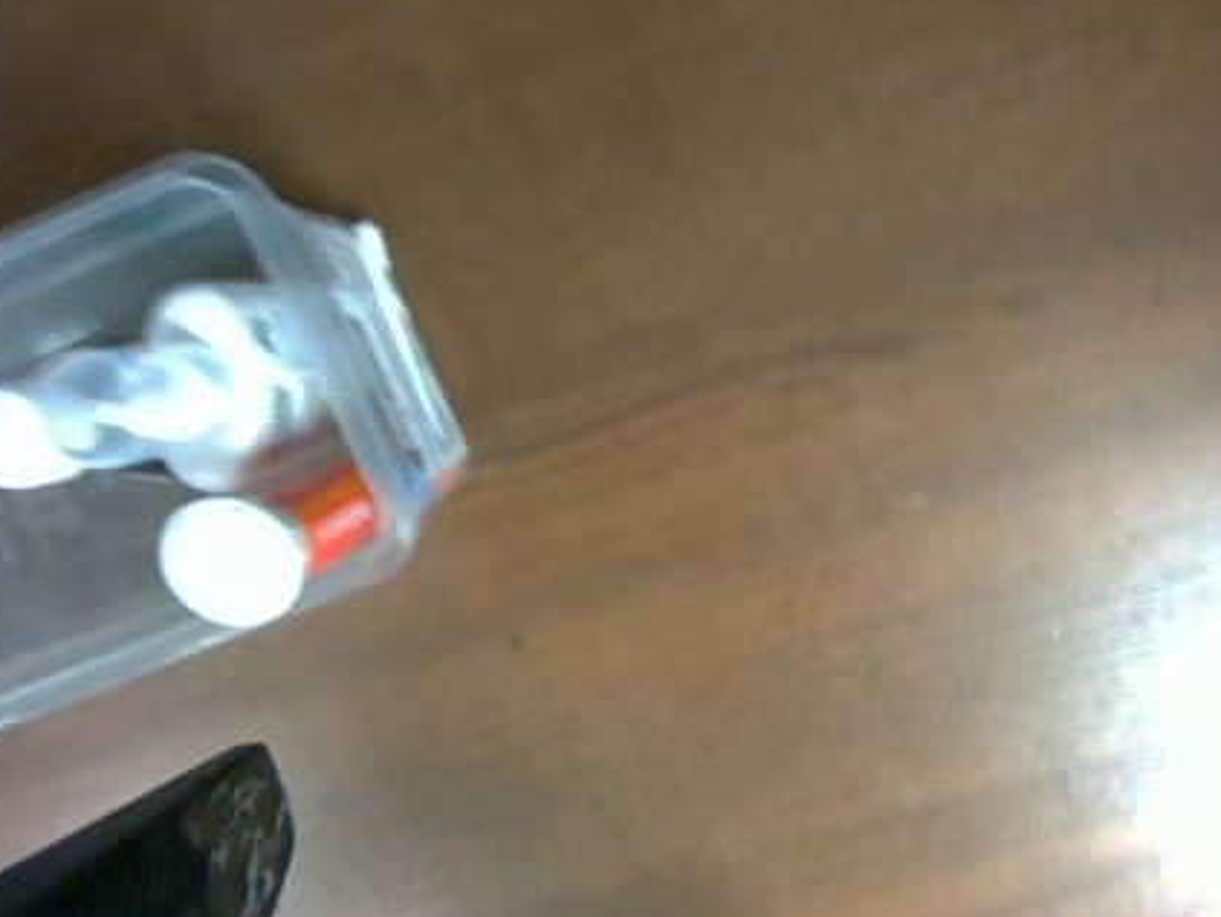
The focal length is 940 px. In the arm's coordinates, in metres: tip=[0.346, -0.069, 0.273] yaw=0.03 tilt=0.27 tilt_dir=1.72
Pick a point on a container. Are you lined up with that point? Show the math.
Container: at (1, 606)
Where the gripper would land: (762, 427)
Error right in the picture ≈ -0.326 m
Error up in the picture ≈ -0.080 m
Picture right, in the arm's axes = (cos(yaw), sin(yaw)) = (cos(0.03), sin(0.03)) = (1.000, 0.030)
Picture up, in the arm's axes = (-sin(yaw), cos(yaw)) = (-0.030, 1.000)
Move = error right × picture right + error up × picture up = -0.326 × (1.000, 0.030) + (-0.080) × (-0.030, 1.000) = (-0.324, -0.090) m
New position = tip + move = (0.346, -0.069) + (-0.324, -0.090) = (0.022, -0.159) m
Length of the move = √((-0.324)² + (-0.090)²) = 0.336 m
Lined up (within 0.02 m)? 0.336 ≥ 0.02, so no
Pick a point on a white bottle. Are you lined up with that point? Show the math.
White bottle: at (195, 397)
Where the gripper would land: (762, 427)
Error right in the picture ≈ -0.159 m
Error up in the picture ≈ 0.022 m
Picture right, in the arm's axes = (cos(yaw), sin(yaw)) = (cos(0.03), sin(0.03)) = (1.000, 0.030)
Picture up, in the arm's axes = (-sin(yaw), cos(yaw)) = (-0.030, 1.000)
Move = error right × picture right + error up × picture up = -0.159 × (1.000, 0.030) + 0.022 × (-0.030, 1.000) = (-0.160, 0.017) m
New position = tip + move = (0.346, -0.069) + (-0.160, 0.017) = (0.186, -0.052) m
Length of the move = √((-0.160)² + 0.017²) = 0.161 m
Lined up (within 0.02 m)? 0.161 ≥ 0.02, so no
